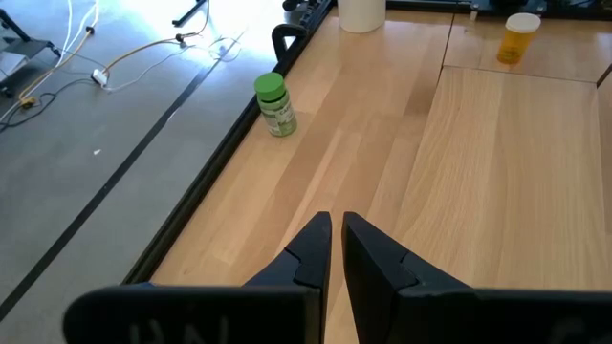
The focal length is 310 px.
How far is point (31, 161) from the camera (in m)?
1.87
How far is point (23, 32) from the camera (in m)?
2.56
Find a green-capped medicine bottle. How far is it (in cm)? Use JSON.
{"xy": [273, 95], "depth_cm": 45.0}
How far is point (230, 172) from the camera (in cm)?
49.2
